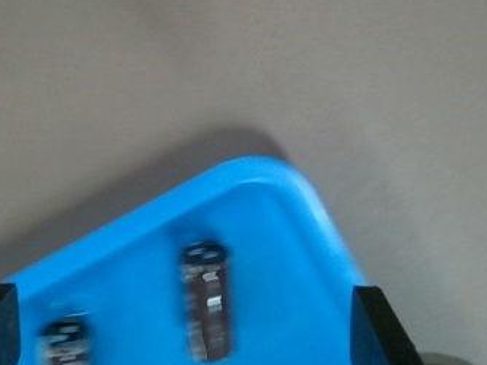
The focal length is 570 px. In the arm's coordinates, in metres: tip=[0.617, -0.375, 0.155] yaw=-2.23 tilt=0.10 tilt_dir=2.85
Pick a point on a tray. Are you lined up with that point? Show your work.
Tray: pixel (312, 208)
Going straight down, the gripper lands at: (191, 178)
Gap right in the picture ~ 0.063 m
Gap up in the picture ~ -0.017 m
Picture right, in the arm's axes = (cos(yaw), sin(yaw)) = (cos(-2.23), sin(-2.23)) = (-0.612, -0.790)
Picture up, in the arm's axes = (-sin(yaw), cos(yaw)) = (0.790, -0.612)
Move = gap right * picture right + gap up * picture up = 0.063 * (-0.612, -0.790) + (-0.017) * (0.790, -0.612) = (-0.052, -0.039) m
Target = tip + move = (0.617, -0.375) + (-0.052, -0.039) = (0.565, -0.414) m
Length of the move = sqrt((-0.052)**2 + (-0.039)**2) = 0.065 m
Lined up (within 0.02 m)? 0.065 >= 0.02, so no
